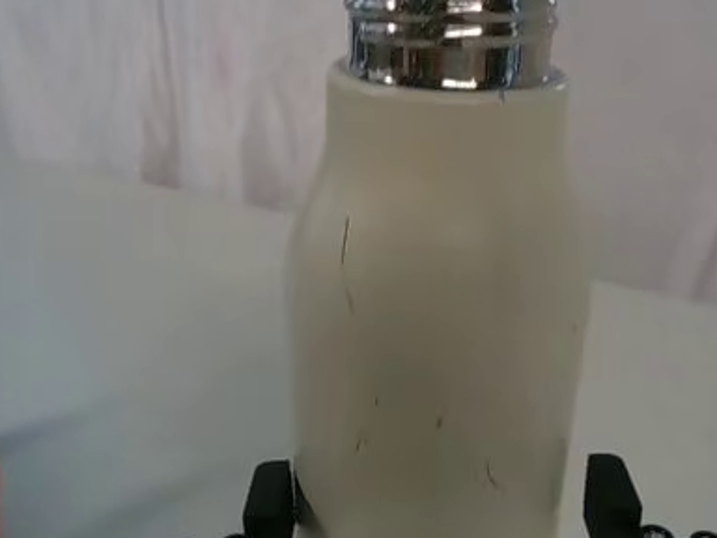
How far apart are the point at (180, 113) and the point at (17, 116) in real space, point to point in cm? Round it. Return JSON.
=> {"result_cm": 25}
How far is the point at (710, 30) away from the point at (368, 178) in cm? Round it. Return JSON.
=> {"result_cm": 42}
So how far is the point at (223, 505) from the point at (411, 83) in cm? Round it. Return JSON.
=> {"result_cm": 25}
What's the camera's distance to the point at (103, 320) in cm? Round it. Return JSON.
=> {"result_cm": 48}
The point at (710, 30) — depth in cm? Round it. Return JSON.
=> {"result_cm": 46}
What's the range from the camera to the point at (180, 113) in cm? Round it. Return JSON.
=> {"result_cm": 75}
How far does the point at (17, 116) lie from the point of view of this shot in cm? Round it. Return JSON.
=> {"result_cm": 88}
